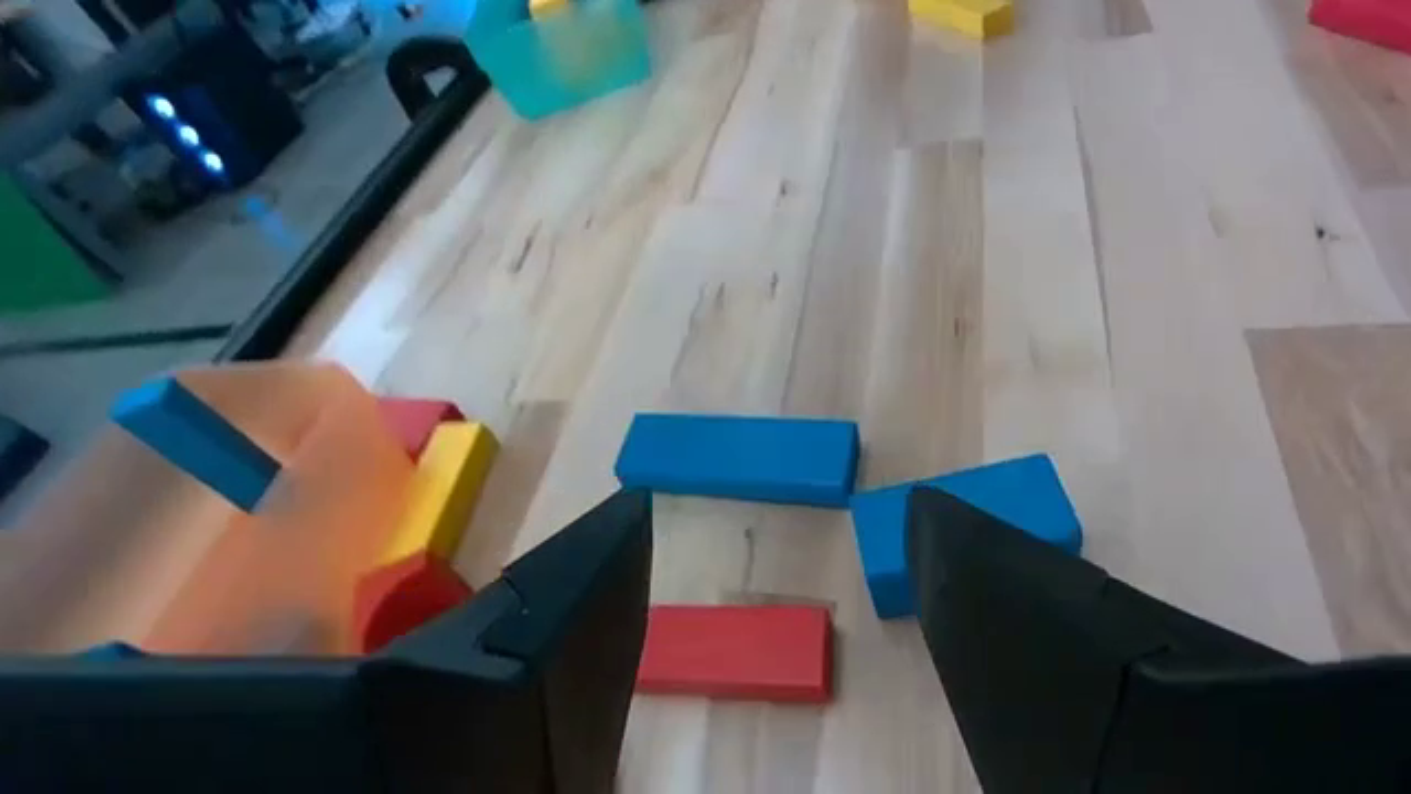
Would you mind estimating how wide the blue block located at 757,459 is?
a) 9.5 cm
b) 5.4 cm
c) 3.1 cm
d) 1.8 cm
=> c)
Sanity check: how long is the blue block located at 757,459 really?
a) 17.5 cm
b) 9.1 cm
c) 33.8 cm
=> b)
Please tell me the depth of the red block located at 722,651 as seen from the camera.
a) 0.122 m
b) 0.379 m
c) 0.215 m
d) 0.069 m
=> c)
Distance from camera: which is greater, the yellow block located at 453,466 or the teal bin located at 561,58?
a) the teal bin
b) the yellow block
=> a)
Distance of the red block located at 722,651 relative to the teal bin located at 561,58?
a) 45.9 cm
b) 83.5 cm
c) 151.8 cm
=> a)
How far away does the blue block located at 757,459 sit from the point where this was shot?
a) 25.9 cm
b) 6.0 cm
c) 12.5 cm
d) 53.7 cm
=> a)
